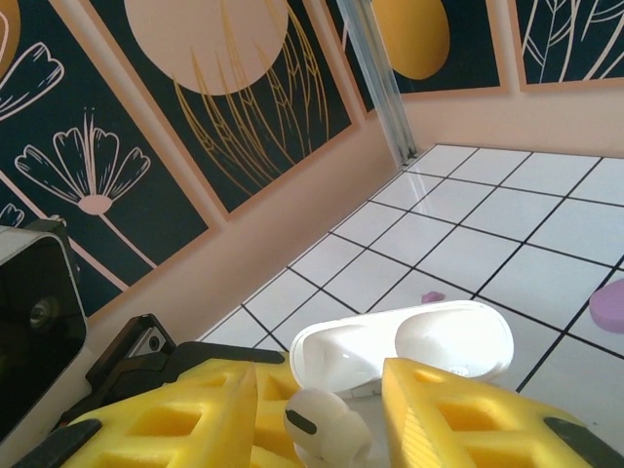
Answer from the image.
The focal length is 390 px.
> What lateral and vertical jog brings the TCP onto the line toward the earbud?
0 cm to the right, 1 cm down
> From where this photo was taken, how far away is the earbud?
~9 cm
